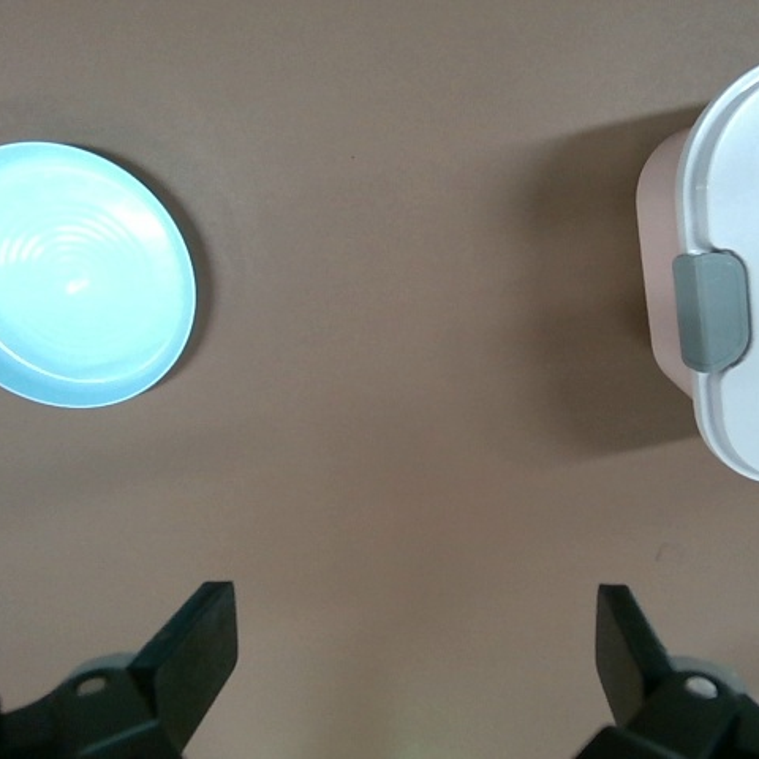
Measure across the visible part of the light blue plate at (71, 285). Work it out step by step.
Physical size ~ 18.5 cm
Edge pixels: (69, 147), (69, 407)
Size in the image = 407 - 147 = 260 px
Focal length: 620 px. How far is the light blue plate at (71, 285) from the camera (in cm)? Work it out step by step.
Distance from the camera = focal length * physical size / size in the image = 620 * 18.5 / 260 = 44.1 cm
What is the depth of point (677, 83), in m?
0.436
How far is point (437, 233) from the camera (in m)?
0.454
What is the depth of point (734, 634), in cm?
58.6
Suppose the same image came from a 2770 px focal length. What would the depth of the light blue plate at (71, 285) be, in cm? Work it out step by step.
Distance from the camera = focal length * physical size / size in the image = 2770 * 18.5 / 260 = 197.1 cm
